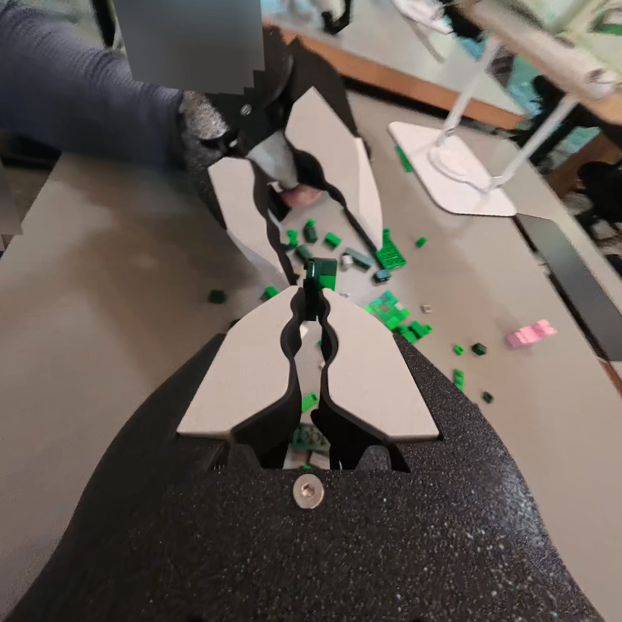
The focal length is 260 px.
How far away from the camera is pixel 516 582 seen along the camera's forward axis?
39 mm

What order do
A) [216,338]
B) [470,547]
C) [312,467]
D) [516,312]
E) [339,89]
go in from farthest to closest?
[516,312], [312,467], [339,89], [216,338], [470,547]

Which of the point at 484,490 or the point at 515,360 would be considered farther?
the point at 515,360

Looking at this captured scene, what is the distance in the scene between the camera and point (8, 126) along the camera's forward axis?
23.6 cm

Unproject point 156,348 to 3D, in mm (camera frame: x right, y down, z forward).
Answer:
(-109, 27, 185)

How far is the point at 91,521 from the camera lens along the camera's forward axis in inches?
1.90

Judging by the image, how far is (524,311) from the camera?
1.043ft

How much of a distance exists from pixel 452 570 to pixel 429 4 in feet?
4.133

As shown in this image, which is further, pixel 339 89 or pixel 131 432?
pixel 339 89

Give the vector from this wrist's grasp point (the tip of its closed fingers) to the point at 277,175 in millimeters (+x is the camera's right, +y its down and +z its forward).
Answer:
(-24, -85, 40)

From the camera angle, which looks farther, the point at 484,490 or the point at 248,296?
the point at 248,296

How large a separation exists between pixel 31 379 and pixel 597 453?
18.00 inches

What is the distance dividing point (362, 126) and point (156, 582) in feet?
1.760

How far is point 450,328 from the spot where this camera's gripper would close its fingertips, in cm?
19.6

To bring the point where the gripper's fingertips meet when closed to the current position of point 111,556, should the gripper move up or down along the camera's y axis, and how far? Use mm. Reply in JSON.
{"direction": "down", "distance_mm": 49}

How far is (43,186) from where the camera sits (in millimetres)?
221

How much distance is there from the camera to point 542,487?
21.5 cm

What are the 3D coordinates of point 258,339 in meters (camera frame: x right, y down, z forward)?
(-0.018, 0.010, 0.092)

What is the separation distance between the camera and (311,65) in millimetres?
140

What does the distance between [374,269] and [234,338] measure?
8.69 inches

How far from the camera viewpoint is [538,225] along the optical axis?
17.14 inches

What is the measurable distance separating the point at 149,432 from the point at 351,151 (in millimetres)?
142

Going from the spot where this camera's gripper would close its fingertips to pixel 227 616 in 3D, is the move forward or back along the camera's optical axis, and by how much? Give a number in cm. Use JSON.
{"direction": "back", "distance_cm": 10.7}

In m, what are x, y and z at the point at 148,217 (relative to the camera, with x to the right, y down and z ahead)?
(-0.146, -0.084, 0.235)

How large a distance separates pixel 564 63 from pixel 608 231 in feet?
8.112

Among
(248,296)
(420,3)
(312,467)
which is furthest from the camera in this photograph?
(420,3)

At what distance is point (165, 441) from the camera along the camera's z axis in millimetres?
61
